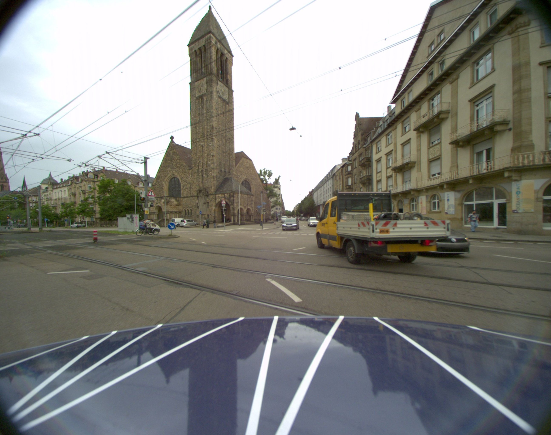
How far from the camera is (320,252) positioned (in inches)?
350

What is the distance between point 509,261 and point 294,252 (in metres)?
7.62

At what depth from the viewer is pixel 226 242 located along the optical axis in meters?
13.1

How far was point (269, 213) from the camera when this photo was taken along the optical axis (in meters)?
67.1

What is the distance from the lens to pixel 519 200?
44.1 ft

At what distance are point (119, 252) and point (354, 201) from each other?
439 inches

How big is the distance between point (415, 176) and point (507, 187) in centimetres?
1084

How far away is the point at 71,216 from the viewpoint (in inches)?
2472

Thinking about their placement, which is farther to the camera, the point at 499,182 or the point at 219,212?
the point at 219,212

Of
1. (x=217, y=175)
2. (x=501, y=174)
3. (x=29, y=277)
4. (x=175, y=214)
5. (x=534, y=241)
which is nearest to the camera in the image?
(x=29, y=277)

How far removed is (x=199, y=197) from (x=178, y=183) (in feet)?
29.4

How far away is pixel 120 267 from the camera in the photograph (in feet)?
21.6

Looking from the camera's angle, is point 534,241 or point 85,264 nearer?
point 85,264

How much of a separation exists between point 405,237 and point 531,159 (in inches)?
666

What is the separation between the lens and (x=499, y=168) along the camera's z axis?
48.3 ft

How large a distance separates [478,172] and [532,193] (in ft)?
14.8

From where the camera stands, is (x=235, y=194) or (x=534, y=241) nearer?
(x=534, y=241)

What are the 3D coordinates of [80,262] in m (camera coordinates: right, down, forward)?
(-7.71, 1.69, 7.63)

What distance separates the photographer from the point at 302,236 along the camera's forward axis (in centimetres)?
1667

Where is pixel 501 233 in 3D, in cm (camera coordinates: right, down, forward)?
(1701, 102, 1464)

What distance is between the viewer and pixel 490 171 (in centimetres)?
1444

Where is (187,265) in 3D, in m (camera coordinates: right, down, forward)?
(-3.12, 1.59, 6.78)

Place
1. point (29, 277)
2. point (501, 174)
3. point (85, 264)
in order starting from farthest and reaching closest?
point (501, 174), point (85, 264), point (29, 277)
